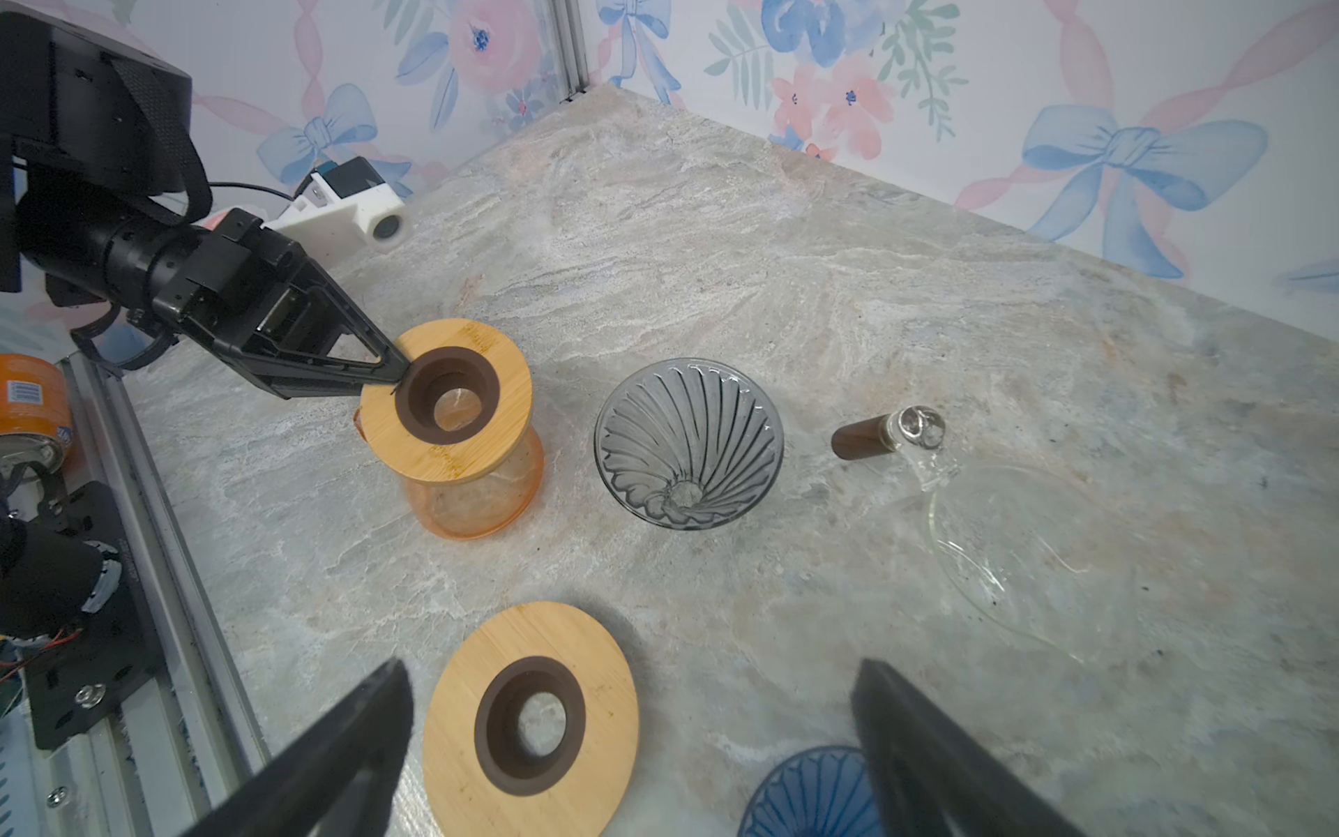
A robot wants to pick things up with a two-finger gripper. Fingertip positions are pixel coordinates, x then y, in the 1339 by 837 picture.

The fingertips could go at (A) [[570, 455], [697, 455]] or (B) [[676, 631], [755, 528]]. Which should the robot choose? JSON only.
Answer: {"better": "A", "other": "finger_hits_object"}

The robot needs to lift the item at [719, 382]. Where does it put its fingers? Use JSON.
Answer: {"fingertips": [[693, 504], [718, 564]]}

